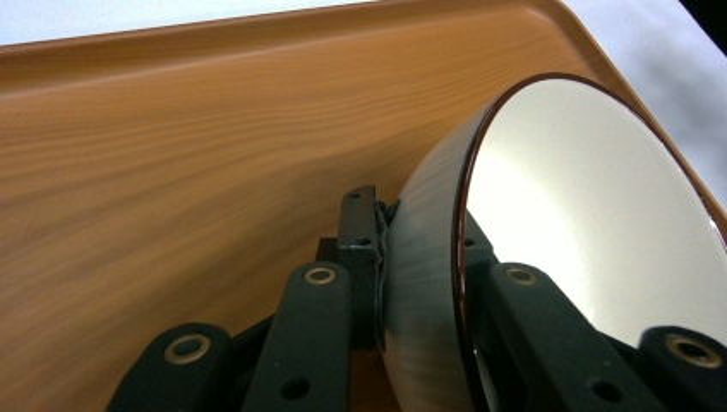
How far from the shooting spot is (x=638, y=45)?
0.294m

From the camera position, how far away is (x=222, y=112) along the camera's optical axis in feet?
0.443

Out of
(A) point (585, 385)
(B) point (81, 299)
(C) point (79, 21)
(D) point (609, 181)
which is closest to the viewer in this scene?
(A) point (585, 385)

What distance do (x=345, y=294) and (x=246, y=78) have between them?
0.110 meters

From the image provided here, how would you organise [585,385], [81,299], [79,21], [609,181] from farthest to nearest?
[609,181]
[79,21]
[81,299]
[585,385]

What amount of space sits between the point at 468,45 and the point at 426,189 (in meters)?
0.148

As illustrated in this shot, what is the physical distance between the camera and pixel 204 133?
0.130 metres

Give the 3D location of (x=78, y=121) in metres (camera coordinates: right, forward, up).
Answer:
(-0.089, 0.115, 0.026)

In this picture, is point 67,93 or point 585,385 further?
point 67,93

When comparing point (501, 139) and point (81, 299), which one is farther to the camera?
point (501, 139)

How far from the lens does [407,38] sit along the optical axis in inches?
7.38

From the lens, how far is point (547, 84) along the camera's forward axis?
127 mm

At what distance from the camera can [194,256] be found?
0.376ft

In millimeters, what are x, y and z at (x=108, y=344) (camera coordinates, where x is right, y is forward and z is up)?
(-68, 99, -37)

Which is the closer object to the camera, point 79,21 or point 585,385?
point 585,385

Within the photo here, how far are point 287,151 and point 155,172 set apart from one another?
0.146 ft

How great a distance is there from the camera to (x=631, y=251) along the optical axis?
6.52 inches

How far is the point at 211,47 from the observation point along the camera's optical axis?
140 mm

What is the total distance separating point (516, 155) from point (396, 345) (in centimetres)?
11.0

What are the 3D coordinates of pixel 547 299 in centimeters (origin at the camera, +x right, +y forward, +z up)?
(3.2, 6.4, -1.6)

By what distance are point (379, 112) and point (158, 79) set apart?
86 millimetres

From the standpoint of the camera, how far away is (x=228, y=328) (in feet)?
0.364

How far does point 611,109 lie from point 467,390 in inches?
5.02
